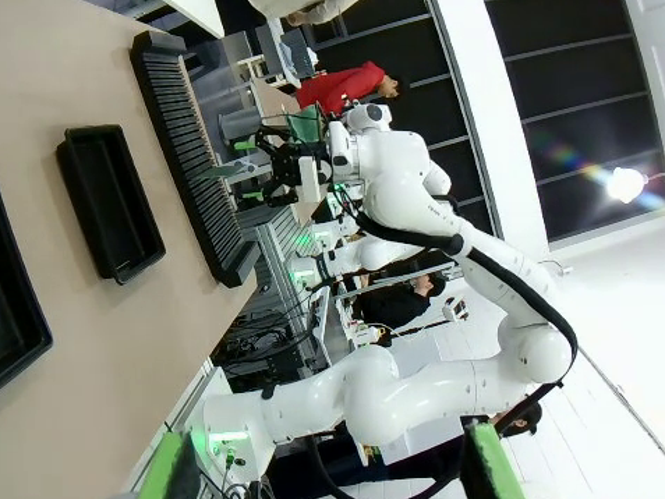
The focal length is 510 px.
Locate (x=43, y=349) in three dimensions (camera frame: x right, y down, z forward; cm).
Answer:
(-24.8, 8.2, 37.8)

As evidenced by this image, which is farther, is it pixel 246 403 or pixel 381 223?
pixel 246 403

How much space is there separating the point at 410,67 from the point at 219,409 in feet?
15.25

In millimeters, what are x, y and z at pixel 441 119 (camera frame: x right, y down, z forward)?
(1123, -1360, 5038)

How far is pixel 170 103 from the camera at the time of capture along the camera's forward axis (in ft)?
2.79

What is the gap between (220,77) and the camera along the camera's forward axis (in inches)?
136.58

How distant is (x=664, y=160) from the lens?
4698 millimetres

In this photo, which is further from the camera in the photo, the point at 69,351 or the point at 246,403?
the point at 246,403

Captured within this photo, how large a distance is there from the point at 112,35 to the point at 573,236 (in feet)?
17.36

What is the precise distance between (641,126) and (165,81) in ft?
17.74

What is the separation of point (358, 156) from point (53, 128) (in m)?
0.52

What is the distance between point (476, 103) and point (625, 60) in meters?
1.82

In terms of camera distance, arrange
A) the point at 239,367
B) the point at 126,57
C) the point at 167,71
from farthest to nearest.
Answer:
the point at 239,367
the point at 167,71
the point at 126,57

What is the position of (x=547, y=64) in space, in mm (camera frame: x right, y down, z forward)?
(2210, -1937, 4664)

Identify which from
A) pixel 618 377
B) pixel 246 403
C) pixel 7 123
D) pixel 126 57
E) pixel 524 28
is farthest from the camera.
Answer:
pixel 524 28

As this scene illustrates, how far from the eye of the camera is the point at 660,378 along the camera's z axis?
2.87 metres

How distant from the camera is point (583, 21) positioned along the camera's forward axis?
14.732ft

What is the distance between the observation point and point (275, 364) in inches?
88.46

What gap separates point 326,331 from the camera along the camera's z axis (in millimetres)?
2545

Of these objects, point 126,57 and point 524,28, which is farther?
point 524,28

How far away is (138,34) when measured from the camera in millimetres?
818

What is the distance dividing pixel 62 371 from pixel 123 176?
29.9 centimetres

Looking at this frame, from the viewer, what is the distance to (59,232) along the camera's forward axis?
0.48 meters
